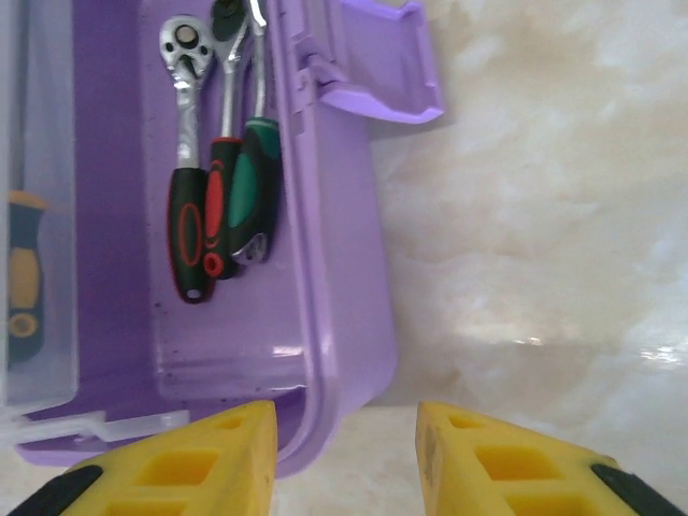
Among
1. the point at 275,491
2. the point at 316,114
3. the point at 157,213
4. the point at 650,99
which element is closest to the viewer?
the point at 316,114

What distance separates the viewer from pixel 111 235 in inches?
8.68

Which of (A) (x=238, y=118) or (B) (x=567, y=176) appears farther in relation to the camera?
(A) (x=238, y=118)

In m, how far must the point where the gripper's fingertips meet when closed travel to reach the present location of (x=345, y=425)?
0.092

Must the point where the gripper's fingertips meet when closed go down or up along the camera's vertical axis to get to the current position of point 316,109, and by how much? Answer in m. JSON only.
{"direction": "up", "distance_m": 0.079}

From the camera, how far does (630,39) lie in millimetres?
145

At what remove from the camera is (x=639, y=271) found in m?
0.138

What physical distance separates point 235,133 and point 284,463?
0.156 meters

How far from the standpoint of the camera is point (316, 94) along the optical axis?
0.122m

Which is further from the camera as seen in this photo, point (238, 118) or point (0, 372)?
point (238, 118)

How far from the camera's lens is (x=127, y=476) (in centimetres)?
6.1

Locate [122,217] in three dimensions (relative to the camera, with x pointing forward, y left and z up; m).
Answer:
(0.228, 0.120, 0.024)

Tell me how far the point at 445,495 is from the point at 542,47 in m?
0.159

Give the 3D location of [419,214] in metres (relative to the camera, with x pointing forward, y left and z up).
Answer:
(0.173, -0.031, 0.020)

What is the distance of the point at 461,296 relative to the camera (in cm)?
16.3

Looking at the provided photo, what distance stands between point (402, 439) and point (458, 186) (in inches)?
4.04

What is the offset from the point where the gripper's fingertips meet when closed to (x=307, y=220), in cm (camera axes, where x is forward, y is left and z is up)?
(1.8, 1.0, 4.6)

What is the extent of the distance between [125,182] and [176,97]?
0.056 metres

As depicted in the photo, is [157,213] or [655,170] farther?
[157,213]

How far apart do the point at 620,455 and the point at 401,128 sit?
0.143 meters

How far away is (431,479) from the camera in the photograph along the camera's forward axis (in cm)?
8.0

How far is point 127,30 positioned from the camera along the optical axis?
25.4cm

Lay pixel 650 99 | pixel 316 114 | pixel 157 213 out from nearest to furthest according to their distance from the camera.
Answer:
1. pixel 316 114
2. pixel 650 99
3. pixel 157 213

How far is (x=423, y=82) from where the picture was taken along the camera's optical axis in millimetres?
159

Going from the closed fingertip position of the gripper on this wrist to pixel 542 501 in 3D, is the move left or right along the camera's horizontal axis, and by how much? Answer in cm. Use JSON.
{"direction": "right", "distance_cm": 2.7}

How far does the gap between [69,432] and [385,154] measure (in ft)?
0.533

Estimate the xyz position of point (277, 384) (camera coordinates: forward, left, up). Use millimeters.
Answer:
(195, 31, -56)
